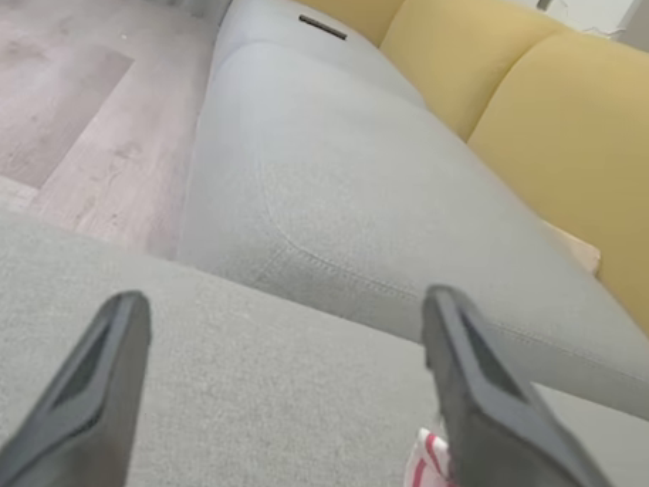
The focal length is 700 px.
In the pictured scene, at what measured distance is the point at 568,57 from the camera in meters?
1.507

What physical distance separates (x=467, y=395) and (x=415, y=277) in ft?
2.080

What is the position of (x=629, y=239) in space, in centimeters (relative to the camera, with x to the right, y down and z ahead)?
(46.2, -0.6, 107.9)

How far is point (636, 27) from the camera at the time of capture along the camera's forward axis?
1.859 m

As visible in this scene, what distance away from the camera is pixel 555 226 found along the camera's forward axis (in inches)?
50.04

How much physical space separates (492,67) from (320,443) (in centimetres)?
161.7

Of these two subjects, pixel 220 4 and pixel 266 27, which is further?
pixel 220 4

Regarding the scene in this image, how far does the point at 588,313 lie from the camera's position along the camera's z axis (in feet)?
2.732

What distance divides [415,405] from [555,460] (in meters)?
0.348

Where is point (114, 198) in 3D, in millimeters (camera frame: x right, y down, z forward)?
(-414, -90, 1344)

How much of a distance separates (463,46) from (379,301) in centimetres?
148.5

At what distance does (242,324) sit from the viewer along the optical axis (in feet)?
1.380

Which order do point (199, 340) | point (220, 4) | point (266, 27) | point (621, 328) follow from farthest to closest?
point (220, 4)
point (266, 27)
point (621, 328)
point (199, 340)

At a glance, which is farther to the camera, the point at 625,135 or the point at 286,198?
the point at 625,135

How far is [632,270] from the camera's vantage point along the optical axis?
1.047 metres

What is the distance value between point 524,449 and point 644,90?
1298 millimetres

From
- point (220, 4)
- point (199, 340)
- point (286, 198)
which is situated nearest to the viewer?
point (199, 340)

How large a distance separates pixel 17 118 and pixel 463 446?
5.159ft

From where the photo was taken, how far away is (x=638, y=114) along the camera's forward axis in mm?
1194

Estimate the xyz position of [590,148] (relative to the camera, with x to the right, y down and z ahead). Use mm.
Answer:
(475, -171, 1276)

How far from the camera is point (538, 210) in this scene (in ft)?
4.405

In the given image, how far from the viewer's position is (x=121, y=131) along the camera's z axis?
1692 millimetres

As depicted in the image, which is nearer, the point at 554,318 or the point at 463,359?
the point at 463,359
